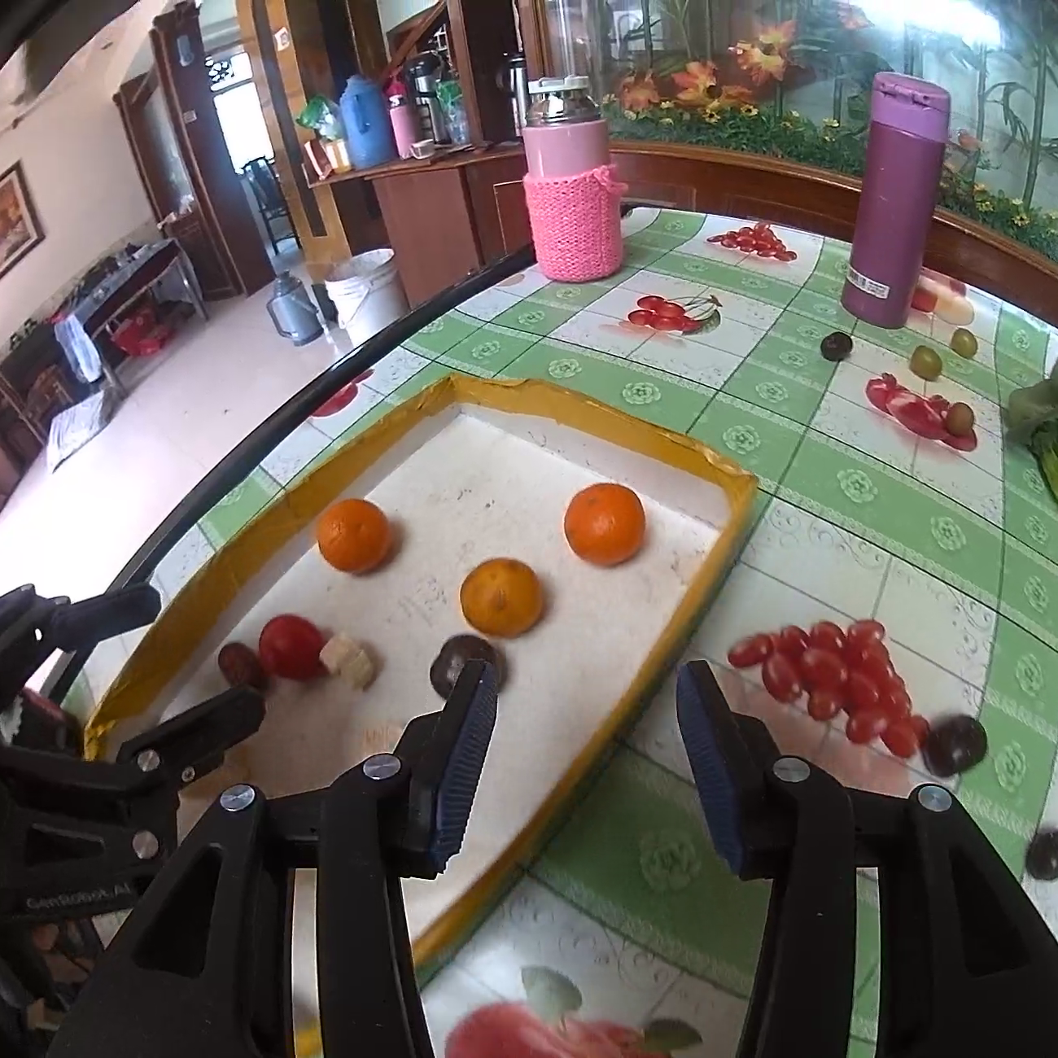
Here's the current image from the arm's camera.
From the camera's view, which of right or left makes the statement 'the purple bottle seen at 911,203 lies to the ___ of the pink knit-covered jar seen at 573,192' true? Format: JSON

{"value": "right"}

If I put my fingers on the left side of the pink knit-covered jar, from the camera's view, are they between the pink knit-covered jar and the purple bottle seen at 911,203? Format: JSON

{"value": "no"}

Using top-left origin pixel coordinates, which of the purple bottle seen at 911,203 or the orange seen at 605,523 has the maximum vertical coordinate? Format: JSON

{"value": "the orange"}

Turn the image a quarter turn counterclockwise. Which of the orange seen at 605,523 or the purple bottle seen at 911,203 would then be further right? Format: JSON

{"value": "the orange"}

